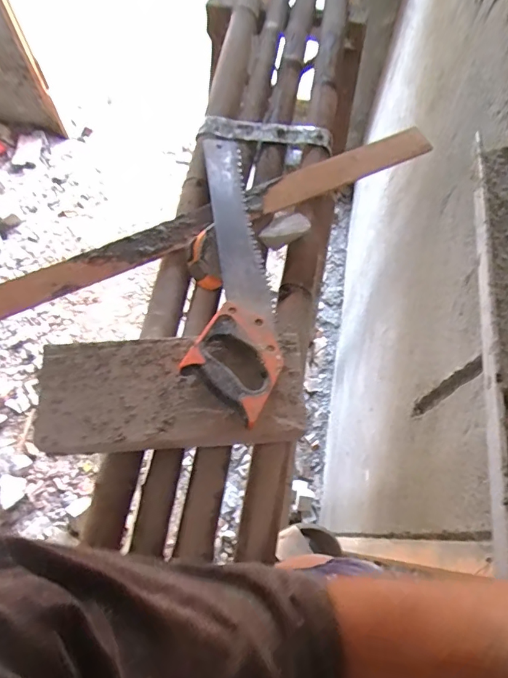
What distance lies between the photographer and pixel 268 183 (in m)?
0.767

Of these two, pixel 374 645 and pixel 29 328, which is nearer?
pixel 374 645

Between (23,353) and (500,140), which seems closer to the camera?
(500,140)

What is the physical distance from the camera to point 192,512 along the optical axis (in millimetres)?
594

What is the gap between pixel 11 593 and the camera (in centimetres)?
16.6

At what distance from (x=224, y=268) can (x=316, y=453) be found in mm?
1805

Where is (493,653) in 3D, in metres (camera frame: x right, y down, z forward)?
(0.111, 0.145, 0.205)

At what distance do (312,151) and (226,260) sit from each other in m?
0.323

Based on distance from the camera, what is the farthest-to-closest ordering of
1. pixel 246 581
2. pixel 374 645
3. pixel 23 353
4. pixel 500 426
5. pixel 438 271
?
1. pixel 23 353
2. pixel 438 271
3. pixel 500 426
4. pixel 246 581
5. pixel 374 645

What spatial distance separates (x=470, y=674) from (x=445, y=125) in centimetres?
120.2

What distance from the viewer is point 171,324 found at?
68.5cm

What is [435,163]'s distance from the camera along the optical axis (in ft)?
3.736

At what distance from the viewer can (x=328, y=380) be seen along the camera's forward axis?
2.353 m

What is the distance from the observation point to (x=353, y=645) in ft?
0.740

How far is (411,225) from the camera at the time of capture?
129.2 cm

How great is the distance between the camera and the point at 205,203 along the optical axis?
757 mm

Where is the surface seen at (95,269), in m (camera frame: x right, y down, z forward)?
(-0.252, -0.111, 0.706)

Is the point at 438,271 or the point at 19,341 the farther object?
the point at 19,341

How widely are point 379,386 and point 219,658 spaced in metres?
1.207

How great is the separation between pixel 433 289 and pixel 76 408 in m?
0.781

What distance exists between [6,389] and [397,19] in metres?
2.722

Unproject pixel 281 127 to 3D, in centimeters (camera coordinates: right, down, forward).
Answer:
(5.1, -39.2, 82.2)

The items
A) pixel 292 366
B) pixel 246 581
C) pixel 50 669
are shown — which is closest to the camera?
pixel 50 669
